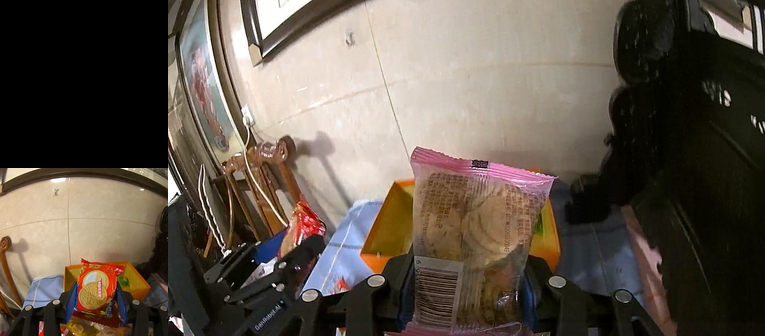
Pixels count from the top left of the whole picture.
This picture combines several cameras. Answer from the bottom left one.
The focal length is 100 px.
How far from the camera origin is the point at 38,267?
1.659ft

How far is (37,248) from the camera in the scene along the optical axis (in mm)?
458

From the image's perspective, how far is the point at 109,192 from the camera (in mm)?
361

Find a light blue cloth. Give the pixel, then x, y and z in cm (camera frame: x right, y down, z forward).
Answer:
(45, 288), at (-20.7, 18.6, 45.2)

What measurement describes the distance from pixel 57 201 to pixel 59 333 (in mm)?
435

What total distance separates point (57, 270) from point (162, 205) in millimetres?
728

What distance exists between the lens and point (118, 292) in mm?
90

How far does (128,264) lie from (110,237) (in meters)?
0.17

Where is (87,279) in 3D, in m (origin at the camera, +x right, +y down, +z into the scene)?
(0.003, 0.031, 0.107)

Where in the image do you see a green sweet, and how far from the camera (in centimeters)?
[123,281], 45.6 centimeters

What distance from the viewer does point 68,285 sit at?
0.40 metres

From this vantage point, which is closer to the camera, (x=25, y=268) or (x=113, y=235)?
(x=113, y=235)

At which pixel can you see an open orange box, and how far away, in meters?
[141, 286], 0.351 meters

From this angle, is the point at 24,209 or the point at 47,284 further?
the point at 47,284

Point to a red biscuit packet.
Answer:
(97, 290)

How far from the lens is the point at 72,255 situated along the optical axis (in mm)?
487

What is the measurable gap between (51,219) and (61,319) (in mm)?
416

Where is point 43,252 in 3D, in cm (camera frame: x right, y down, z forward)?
(-21.0, 0.0, 47.0)

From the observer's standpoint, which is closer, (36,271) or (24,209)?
(24,209)

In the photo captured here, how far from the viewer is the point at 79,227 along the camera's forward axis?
430 mm

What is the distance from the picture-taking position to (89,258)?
1.648 feet
